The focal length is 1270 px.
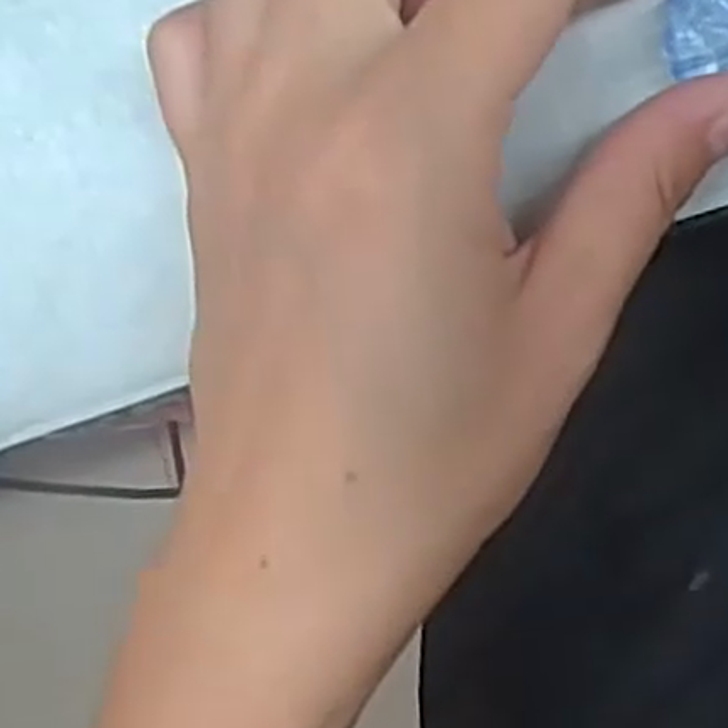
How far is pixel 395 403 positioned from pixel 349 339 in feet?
0.036

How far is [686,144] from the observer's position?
7.47 inches

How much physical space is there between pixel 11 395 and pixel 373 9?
106 mm

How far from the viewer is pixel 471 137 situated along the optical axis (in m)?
0.171

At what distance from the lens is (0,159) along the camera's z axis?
23.7 centimetres

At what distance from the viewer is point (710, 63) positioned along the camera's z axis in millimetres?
202

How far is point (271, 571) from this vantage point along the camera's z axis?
187mm

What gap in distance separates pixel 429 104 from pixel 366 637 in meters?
0.077

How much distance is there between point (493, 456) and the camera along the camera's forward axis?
18.2 centimetres

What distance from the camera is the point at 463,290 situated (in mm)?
173

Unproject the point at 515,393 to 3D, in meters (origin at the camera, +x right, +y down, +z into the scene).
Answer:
(0.022, 0.004, 0.180)

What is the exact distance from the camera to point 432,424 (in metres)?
0.177

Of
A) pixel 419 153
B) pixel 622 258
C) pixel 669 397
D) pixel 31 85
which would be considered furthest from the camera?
pixel 669 397

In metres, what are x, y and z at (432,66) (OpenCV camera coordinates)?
(0.009, -0.040, 0.168)

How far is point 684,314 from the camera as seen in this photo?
0.316 meters

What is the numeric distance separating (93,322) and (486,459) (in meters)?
0.090

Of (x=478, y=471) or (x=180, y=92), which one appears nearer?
(x=478, y=471)

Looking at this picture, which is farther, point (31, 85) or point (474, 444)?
point (31, 85)

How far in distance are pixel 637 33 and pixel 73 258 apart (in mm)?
109

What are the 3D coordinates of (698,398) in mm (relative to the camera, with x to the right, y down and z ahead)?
(84, 9, 312)

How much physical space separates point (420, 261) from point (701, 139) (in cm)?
5.4

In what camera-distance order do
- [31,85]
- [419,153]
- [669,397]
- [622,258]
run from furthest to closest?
[669,397], [31,85], [622,258], [419,153]
